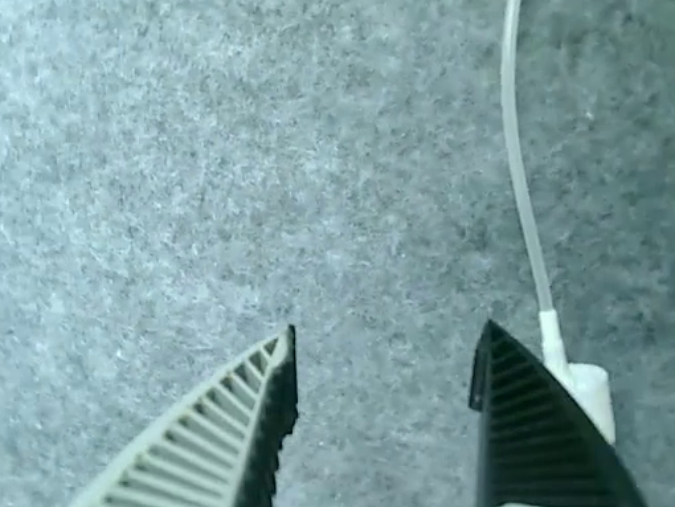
[request] Is the spot at 223,40 at less than 10 cm from the camera?
[reply] no
[request] Looking at this photo, what's the depth of the spot at 594,264?
[reply] Roughly 15.9 cm.
[request] Estimate the distance that separates the spot at 532,187 and the spot at 223,40.
[reply] It comes to 9.6 cm.
[request] What's the depth to the spot at 478,101?
[reply] The spot at 478,101 sits about 16.2 cm away.
[request] camera to the spot at 469,20 distance pls
[reply] That's 16.0 cm.
